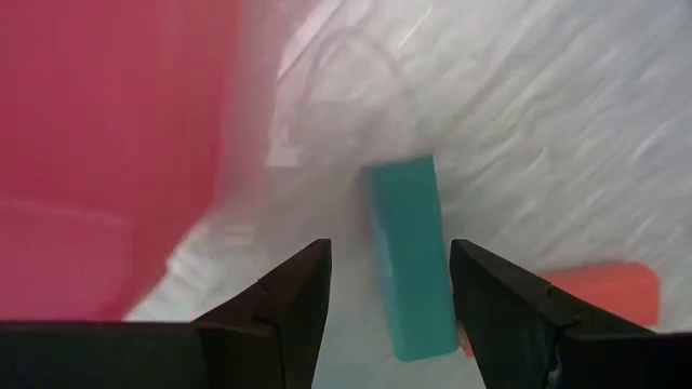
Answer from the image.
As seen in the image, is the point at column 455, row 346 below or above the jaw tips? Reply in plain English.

The point at column 455, row 346 appears below the jaw tips in the image.

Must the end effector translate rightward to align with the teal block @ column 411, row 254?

Yes.

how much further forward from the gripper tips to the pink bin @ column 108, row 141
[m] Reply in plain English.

The approach-axis offset between the TCP and the pink bin @ column 108, row 141 is 0.026 metres.

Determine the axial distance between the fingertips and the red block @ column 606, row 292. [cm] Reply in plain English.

For the fingertips to be even with the red block @ column 606, row 292, the arm must advance 1.5 centimetres.

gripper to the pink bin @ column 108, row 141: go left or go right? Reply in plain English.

To center on the pink bin @ column 108, row 141, the arm must translate left.

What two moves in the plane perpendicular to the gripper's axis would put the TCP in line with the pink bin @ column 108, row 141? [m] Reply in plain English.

The sideways and vertical offset from the gripper's axis to the pink bin @ column 108, row 141 is 0.096 metres left and 0.032 metres up.

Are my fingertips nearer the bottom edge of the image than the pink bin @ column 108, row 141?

Yes.

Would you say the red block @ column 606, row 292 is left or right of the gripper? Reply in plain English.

To line up with the red block @ column 606, row 292, the gripper must shift right.

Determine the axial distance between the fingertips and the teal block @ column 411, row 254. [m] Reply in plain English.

In the gripper's forward direction, the gap from the tips to the teal block @ column 411, row 254 measures 0.016 metres.

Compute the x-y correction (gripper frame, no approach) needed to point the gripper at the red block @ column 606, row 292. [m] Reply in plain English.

In gripper coordinates, pointing the fingers straight at the red block @ column 606, row 292 calls for a shift of 0.087 metres right and 0.023 metres down.

